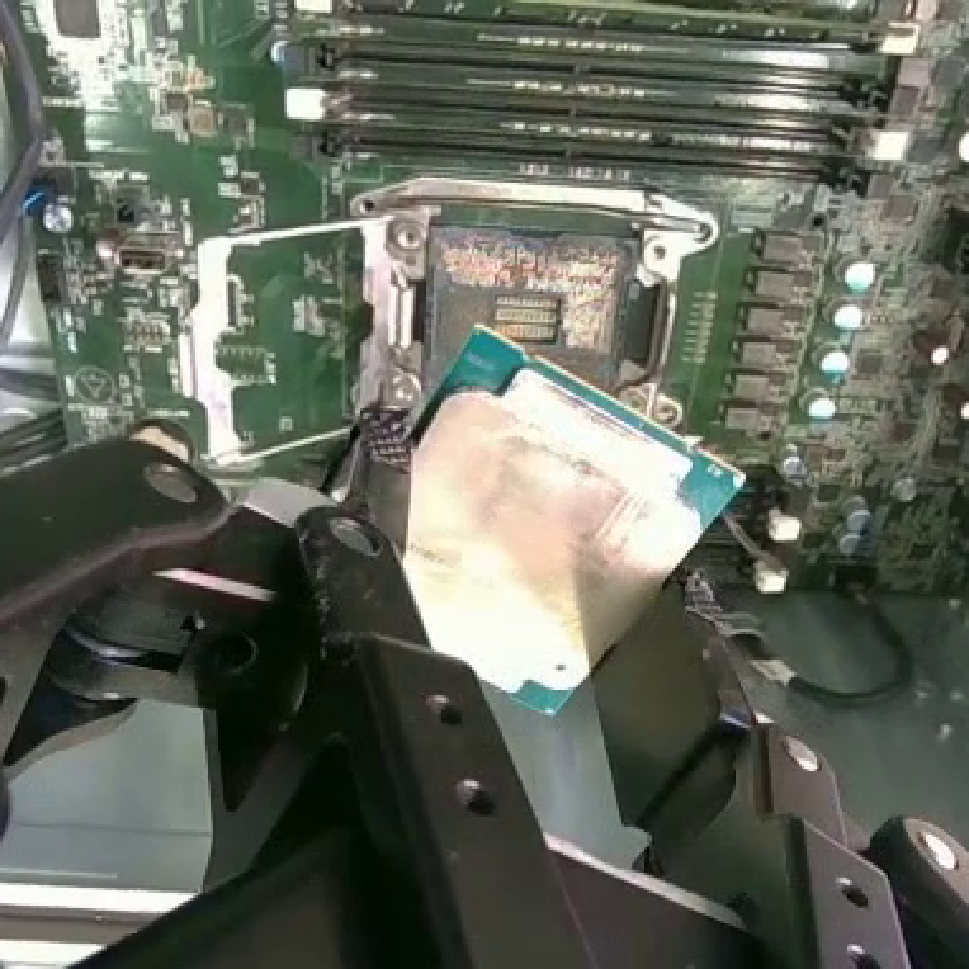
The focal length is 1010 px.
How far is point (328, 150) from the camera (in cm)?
25.8
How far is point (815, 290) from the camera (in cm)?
28.9
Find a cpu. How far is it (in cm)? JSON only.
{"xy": [569, 518], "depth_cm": 14.3}
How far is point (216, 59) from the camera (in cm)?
25.8
